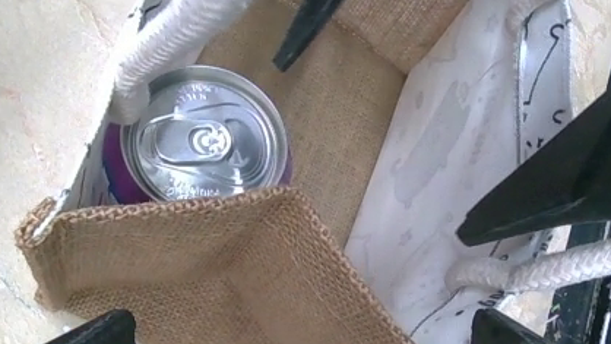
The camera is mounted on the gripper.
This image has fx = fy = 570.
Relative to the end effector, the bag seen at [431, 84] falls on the right.
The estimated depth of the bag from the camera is 299 mm.
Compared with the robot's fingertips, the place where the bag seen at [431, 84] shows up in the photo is higher.
